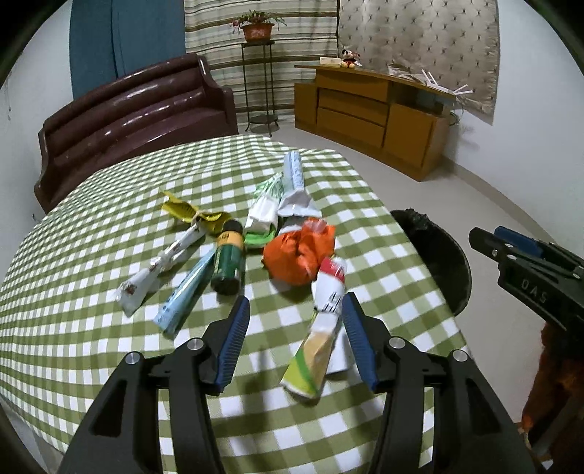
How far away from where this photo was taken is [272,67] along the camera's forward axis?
1668mm

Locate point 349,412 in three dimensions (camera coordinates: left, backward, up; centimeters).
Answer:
(-3.3, -10.6, -10.2)

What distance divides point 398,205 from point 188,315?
126.0cm

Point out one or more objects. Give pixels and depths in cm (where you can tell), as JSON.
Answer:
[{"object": "orange crumpled bag", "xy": [299, 251], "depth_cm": 15.4}, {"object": "green checked table", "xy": [91, 237]}, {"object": "green can", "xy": [228, 255], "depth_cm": 16.5}, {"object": "long blue-white wrapper", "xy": [294, 171], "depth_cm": 22.4}, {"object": "yellow wrapper", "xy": [189, 213], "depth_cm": 21.3}, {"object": "light blue tube", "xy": [186, 295], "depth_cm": 15.3}]

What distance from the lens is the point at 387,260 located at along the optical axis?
0.18 metres

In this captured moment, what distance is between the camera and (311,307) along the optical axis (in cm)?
15.9

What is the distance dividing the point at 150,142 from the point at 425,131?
6.207 feet

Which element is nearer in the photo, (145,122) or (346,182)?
(346,182)

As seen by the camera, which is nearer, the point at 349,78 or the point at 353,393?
the point at 353,393

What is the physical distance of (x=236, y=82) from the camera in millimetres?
1729

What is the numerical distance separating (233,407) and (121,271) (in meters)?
0.18

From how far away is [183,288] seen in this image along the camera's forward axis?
0.15 m

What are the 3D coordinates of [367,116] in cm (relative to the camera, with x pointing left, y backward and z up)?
(-52.4, -136.9, 93.1)

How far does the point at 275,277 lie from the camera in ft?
0.53

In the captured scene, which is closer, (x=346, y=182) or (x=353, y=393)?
(x=353, y=393)

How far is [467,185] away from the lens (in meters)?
1.40

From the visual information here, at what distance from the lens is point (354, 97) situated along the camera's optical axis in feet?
4.41

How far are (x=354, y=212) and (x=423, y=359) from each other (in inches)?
6.81
